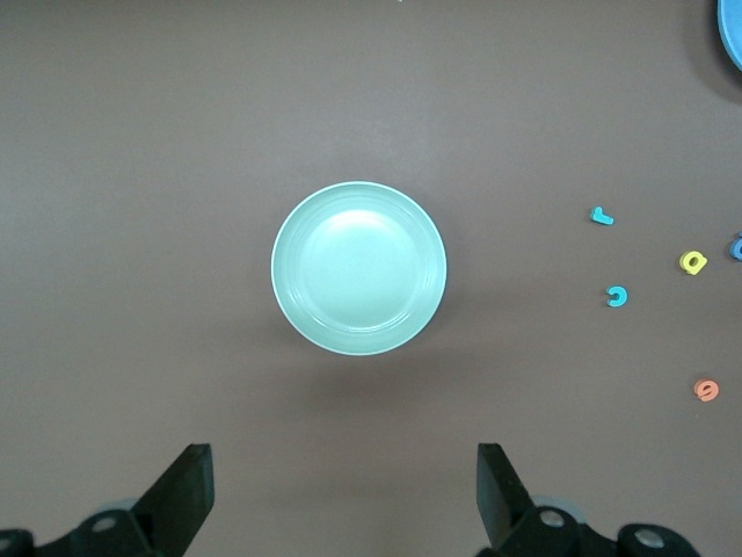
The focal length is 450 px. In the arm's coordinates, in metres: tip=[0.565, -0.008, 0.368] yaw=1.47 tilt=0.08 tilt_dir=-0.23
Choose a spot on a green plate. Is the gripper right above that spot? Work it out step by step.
Green plate: pixel (359, 254)
Where the gripper would land: (369, 284)
Offset right in the image ≈ -0.009 m
Offset up in the image ≈ 0.034 m
Image right, in the arm's axes = (cos(yaw), sin(yaw)) = (cos(1.47), sin(1.47)) = (0.101, 0.995)
Image up, in the arm's axes = (-sin(yaw), cos(yaw)) = (-0.995, 0.101)
Move = offset right × image right + offset up × image up = -0.009 × (0.101, 0.995) + 0.034 × (-0.995, 0.101) = (-0.035, -0.006) m
New position = tip + move = (0.565, -0.008) + (-0.035, -0.006) = (0.530, -0.014) m
Length of the move = √((-0.035)² + (-0.006)²) = 0.036 m
Lined up (within 0.02 m)? 0.036 ≥ 0.02, so no
